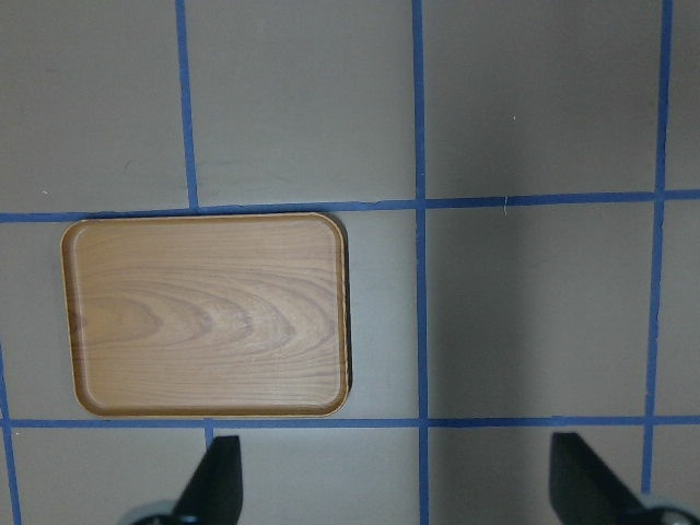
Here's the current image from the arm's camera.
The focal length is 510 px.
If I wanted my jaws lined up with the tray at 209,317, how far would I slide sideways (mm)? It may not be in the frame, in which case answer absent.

Left: 170 mm.

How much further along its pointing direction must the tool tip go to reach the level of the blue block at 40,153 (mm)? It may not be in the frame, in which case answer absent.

absent

